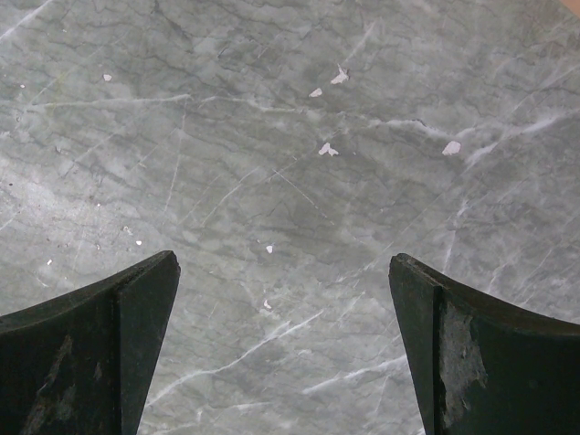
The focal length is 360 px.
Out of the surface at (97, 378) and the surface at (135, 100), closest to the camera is the surface at (97, 378).
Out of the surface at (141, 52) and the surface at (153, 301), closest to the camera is the surface at (153, 301).
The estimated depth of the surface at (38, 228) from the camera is 21.6 centimeters.
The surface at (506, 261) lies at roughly 22.0 centimeters from the camera.
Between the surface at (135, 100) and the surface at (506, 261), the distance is 24.2 centimeters.
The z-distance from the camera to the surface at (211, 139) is 20.8 centimeters.
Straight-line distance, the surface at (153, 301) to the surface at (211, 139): 11.2 centimeters.
